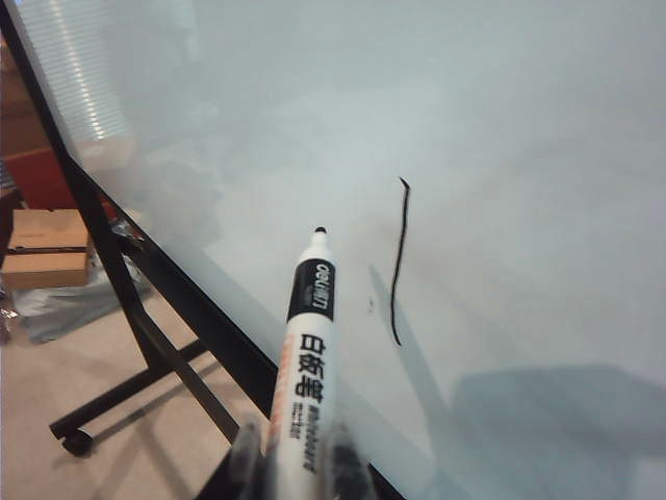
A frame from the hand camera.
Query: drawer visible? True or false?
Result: False.
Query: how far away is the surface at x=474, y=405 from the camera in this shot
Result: 23.6 centimetres.
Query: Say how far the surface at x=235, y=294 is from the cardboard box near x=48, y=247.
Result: 152.2 centimetres.
